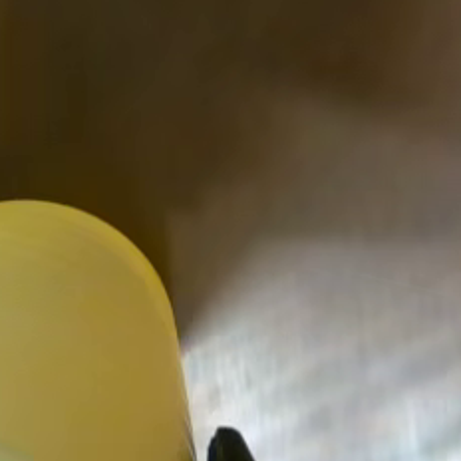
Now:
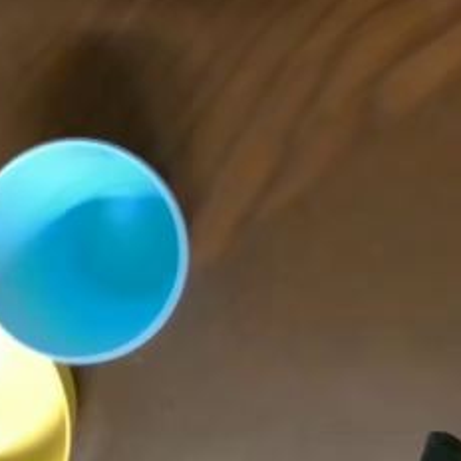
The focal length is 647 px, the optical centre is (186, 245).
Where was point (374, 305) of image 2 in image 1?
out of view
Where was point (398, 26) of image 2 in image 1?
out of view
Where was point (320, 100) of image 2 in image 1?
out of view
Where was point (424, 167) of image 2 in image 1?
out of view
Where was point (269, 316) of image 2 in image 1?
out of view
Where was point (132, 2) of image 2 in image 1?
out of view
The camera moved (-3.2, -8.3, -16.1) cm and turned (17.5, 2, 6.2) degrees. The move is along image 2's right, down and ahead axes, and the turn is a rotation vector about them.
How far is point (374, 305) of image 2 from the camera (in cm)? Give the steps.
Same point in image 1: out of view, so can't triangulate
Depth by eye ≈ 28.2 cm
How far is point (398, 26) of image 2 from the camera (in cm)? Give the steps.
Same point in image 1: out of view, so can't triangulate
Depth by eye ≈ 27.8 cm
